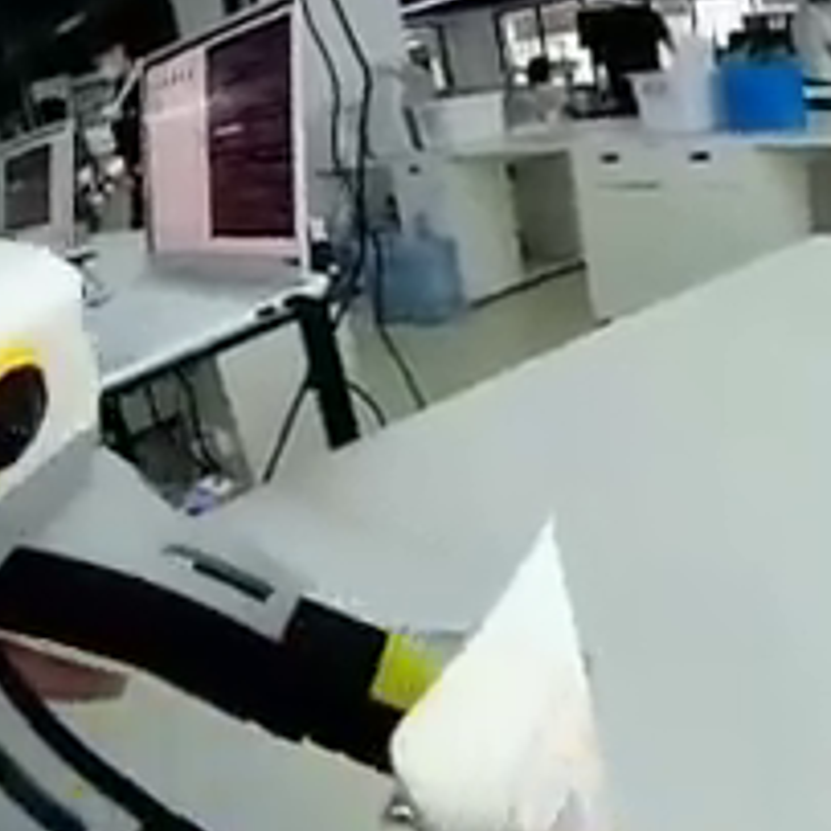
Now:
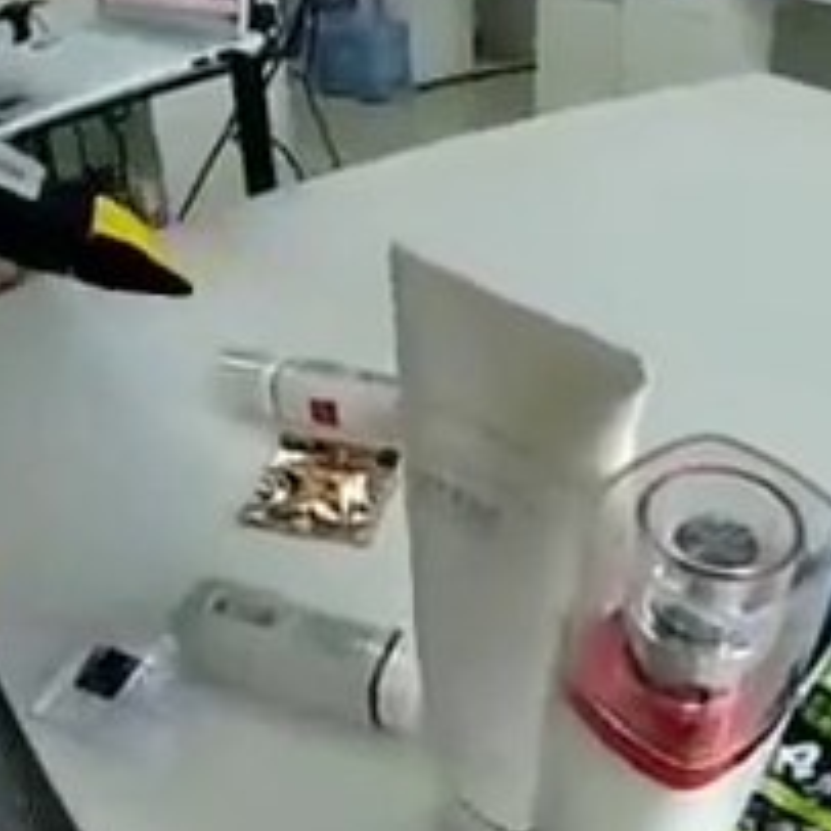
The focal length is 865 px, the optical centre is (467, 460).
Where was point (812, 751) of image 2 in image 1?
out of view
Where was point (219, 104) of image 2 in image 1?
[290, 354]
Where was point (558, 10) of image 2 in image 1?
[599, 204]
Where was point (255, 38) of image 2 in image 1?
[319, 280]
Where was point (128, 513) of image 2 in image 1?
[261, 818]
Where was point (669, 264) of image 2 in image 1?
[786, 462]
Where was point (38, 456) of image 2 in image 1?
[151, 755]
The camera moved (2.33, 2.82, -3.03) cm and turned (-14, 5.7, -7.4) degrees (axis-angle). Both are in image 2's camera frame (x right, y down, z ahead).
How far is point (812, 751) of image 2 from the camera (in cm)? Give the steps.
Same point in image 1: out of view, so can't triangulate
Depth ≈ 27.4 cm
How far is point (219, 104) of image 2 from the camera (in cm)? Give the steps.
Same point in image 1: (290, 354)
Lens distortion: too large to triangulate
Depth ≈ 211.3 cm
